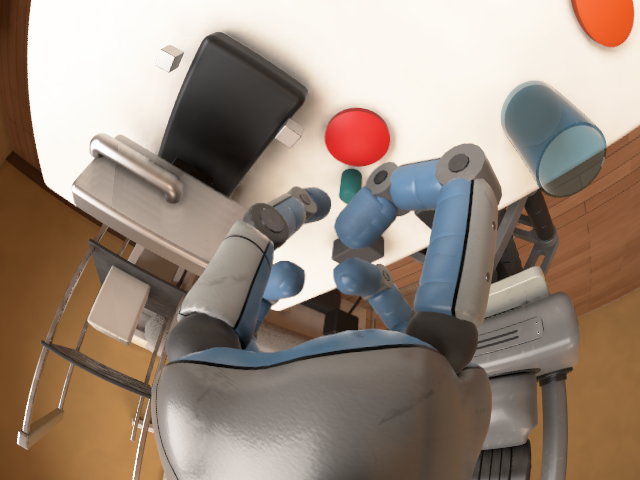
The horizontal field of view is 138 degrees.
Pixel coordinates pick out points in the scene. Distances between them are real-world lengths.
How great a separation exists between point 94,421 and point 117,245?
1.461 m

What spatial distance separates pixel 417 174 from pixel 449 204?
18mm

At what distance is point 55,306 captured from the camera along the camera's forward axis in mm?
1266

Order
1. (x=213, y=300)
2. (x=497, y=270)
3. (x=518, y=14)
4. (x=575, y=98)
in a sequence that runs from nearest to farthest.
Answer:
(x=213, y=300) → (x=518, y=14) → (x=575, y=98) → (x=497, y=270)

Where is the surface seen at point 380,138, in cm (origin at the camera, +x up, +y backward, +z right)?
(8.9, -21.9, 5.3)

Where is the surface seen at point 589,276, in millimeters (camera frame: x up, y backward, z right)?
(-342, -1562, 2526)

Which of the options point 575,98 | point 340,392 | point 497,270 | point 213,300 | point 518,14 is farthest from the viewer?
point 497,270

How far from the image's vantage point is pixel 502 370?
25.6 cm

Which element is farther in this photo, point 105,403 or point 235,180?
point 105,403

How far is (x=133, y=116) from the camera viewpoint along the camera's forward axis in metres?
0.230

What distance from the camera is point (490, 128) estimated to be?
197 mm

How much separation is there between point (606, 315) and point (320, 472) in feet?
14.085

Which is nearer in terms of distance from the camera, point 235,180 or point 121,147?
point 121,147

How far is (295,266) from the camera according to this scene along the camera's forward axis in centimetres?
10.7

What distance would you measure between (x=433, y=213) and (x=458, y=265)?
0.257 metres

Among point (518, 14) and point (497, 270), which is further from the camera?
point (497, 270)

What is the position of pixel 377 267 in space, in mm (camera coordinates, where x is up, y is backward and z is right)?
(-12, -116, 26)

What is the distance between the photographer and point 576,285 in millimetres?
1702

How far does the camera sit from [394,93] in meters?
0.194

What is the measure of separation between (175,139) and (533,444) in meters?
4.326

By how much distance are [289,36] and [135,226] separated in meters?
0.186

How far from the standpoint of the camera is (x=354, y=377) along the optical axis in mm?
30

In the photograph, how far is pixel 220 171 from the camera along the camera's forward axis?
9.96 inches
